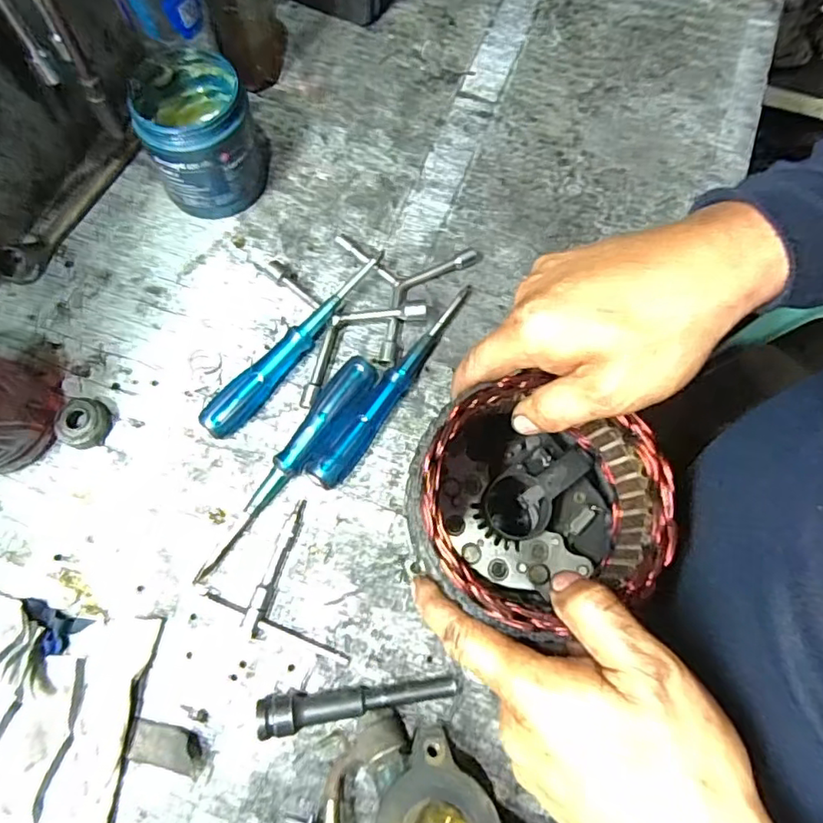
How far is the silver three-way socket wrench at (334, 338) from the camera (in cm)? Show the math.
Edges: (265, 267), (425, 321)
Physical span across the view ≈ 13.8 cm
Apparent span = √((425 − 265)² + (321 − 267)²) = 169 px
Focal length ≈ 570 px
Distance = focal length × physical span / apparent span = 570 × 13.8 / 169 = 46.5 cm
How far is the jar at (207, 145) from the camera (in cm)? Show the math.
Edges: (161, 53), (240, 212)
Physical span across the view ≈ 15.1 cm
Apparent span = √((240 − 161)² + (212 − 53)²) = 178 px
Distance = focal length × physical span / apparent span = 570 × 15.1 / 178 = 48.4 cm
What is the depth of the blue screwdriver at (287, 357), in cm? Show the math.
Edges: (207, 432), (378, 261)
Physical span across the view ≈ 19.2 cm
Apparent span = √((378 − 207)² + (432 − 261)²) = 242 px
Distance = focal length × physical span / apparent span = 570 × 19.2 / 242 = 45.2 cm
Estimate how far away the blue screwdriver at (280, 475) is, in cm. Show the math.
Edges: (373, 365), (194, 581)
Physical span across the view ≈ 20.6 cm
Apparent span = √((373 − 194)² + (581 − 365)²) = 281 px
Distance = focal length × physical span / apparent span = 570 × 20.6 / 281 = 41.8 cm
